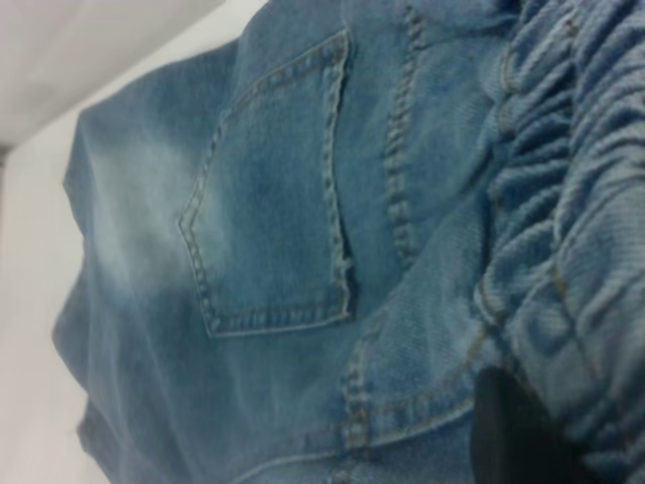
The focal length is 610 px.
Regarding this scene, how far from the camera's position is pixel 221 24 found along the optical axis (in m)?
0.379

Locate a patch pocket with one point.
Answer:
[271, 191]

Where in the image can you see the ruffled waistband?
(573,202)

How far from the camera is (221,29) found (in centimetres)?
37.8
